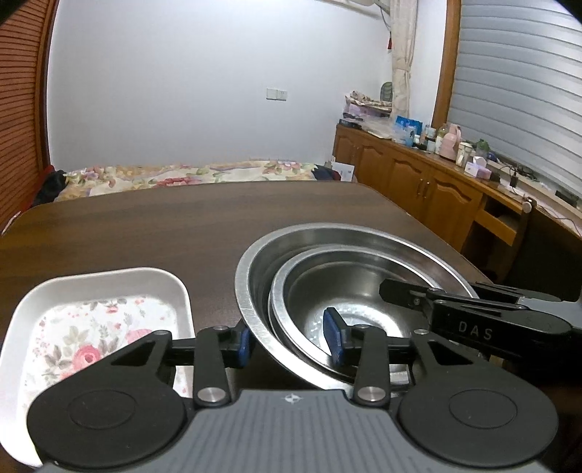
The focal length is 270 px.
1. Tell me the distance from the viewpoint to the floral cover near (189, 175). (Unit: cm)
Roughly 119.6 centimeters.
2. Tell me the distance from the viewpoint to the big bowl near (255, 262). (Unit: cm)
Roughly 16.3 centimeters.
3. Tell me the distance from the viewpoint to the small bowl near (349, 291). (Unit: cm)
Roughly 20.4 centimeters.
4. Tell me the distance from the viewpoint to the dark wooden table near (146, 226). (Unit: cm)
Roughly 28.8 centimeters.
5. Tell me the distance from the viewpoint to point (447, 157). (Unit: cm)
Roughly 140.4 centimeters.
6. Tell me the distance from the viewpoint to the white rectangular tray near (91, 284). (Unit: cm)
Roughly 16.0 centimeters.
